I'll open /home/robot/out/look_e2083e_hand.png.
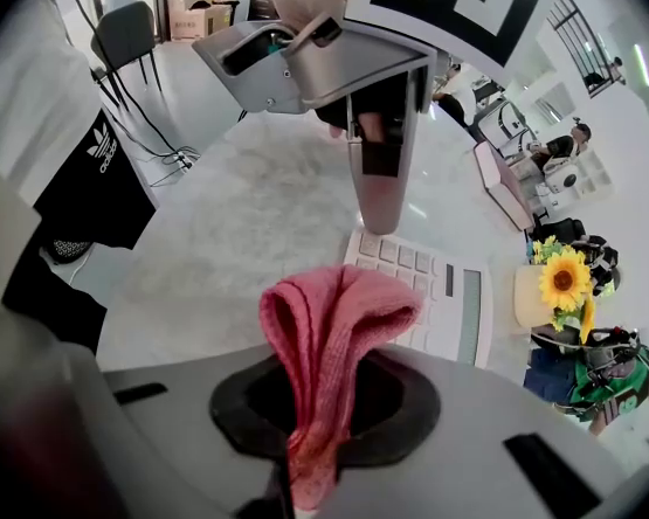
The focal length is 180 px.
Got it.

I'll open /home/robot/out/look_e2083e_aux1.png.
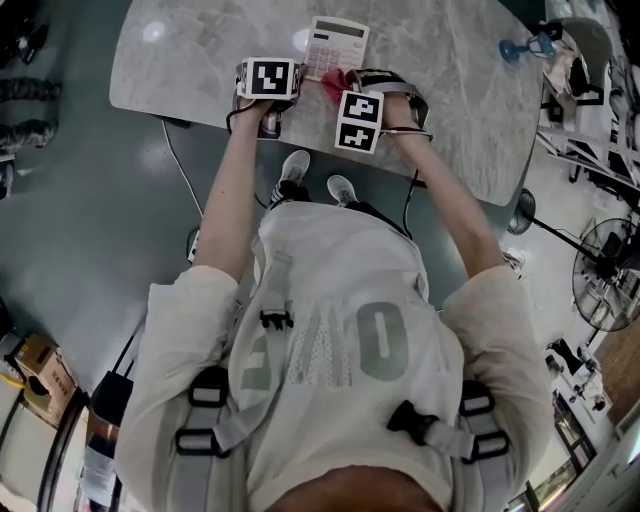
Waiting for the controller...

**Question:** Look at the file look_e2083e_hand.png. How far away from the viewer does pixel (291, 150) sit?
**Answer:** 14.9 centimeters

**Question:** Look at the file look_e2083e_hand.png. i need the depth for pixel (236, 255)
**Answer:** 11.6 centimeters

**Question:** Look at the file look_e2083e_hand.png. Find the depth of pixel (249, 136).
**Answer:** 13.9 centimeters

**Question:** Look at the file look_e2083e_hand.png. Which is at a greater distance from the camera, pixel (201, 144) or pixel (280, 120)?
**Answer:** pixel (201, 144)

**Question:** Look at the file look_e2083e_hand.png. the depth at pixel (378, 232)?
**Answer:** 13.4 centimeters

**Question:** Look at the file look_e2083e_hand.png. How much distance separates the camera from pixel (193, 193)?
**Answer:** 11.3 centimeters

